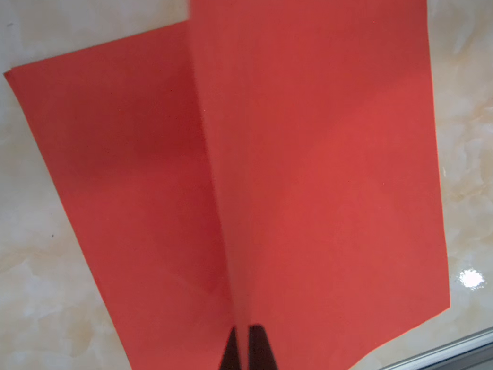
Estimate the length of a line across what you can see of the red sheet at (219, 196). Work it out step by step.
Actual size ≈ 20.4 cm
Edge pixels: (84, 255), (432, 105)
Apparent size = √((432 − 84)² + (255 − 105)²) = 379 px
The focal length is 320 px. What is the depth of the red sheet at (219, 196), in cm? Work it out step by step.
Depth = focal length × actual size / apparent size = 320 × 20.4 / 379 = 17.2 cm
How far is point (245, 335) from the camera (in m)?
0.089
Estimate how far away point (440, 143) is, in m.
0.183
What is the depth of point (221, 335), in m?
0.192
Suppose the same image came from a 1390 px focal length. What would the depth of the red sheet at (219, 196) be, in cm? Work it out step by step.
Depth = focal length × actual size / apparent size = 1390 × 20.4 / 379 = 74.8 cm
